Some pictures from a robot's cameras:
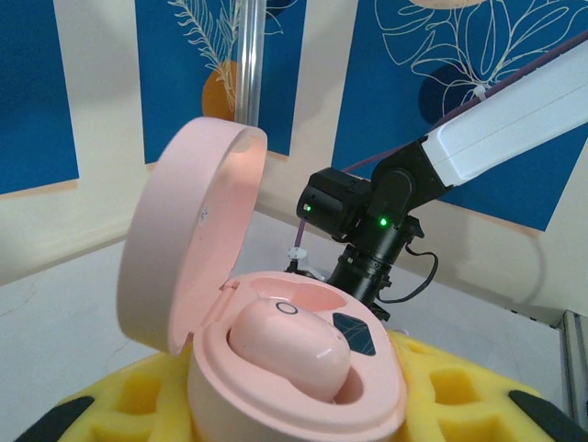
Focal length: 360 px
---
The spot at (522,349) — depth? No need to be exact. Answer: 52 cm
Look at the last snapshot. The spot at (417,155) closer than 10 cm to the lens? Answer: No
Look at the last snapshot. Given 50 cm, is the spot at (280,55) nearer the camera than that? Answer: No
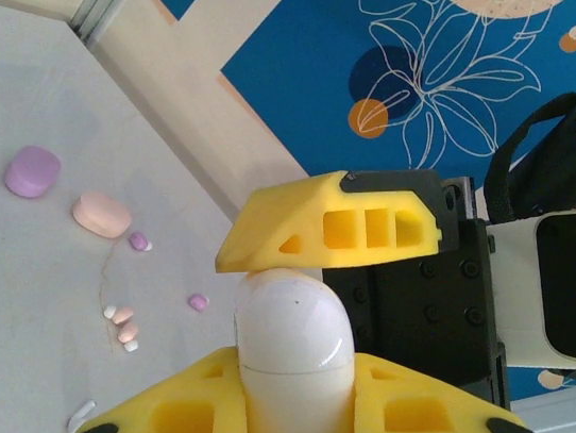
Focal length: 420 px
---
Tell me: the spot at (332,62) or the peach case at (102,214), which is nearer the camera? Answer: The peach case at (102,214)
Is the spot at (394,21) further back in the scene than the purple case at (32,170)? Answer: Yes
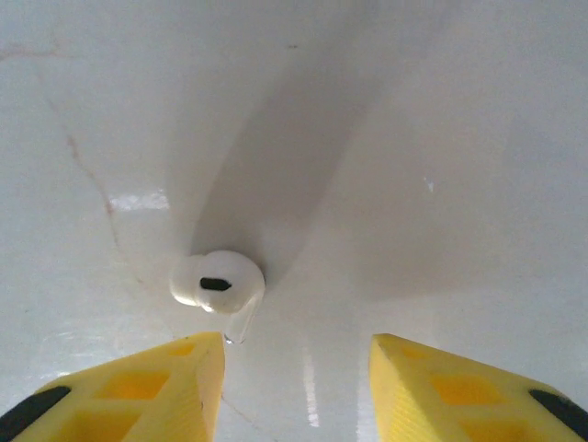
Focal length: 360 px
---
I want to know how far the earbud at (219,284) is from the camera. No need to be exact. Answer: 9 cm
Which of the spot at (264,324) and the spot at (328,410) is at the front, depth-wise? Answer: The spot at (264,324)
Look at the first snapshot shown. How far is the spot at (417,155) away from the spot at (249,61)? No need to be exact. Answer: 60 cm
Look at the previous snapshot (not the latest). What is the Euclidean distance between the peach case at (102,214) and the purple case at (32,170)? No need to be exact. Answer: 8 cm
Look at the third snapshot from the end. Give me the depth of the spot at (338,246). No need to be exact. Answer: 75 cm
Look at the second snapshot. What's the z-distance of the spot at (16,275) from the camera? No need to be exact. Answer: 36 cm
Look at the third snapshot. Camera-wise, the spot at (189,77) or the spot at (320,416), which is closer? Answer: The spot at (189,77)
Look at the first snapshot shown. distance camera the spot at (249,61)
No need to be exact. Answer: 81 cm
